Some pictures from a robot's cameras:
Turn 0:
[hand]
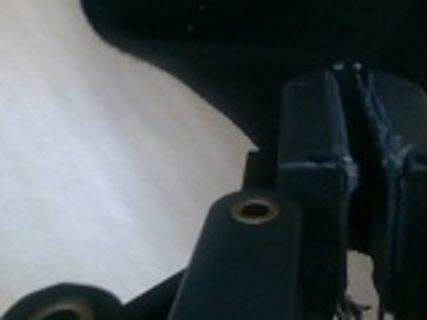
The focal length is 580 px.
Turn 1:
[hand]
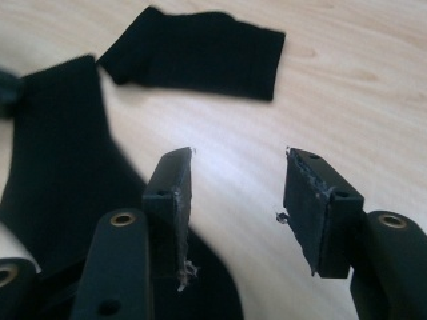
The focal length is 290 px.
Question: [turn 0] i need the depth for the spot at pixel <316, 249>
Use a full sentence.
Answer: In camera coordinates, the spot at pixel <316, 249> has a depth of 79 mm.

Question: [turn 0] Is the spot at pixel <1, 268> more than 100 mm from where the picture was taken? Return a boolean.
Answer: True

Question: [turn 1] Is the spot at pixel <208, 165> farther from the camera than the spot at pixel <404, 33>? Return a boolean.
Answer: False

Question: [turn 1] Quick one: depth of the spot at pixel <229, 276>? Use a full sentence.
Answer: The z-distance from the camera to the spot at pixel <229, 276> is 158 mm.

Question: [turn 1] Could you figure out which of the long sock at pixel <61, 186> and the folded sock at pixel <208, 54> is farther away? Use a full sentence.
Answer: Between the long sock at pixel <61, 186> and the folded sock at pixel <208, 54>, the object deeper in the scene is the folded sock.

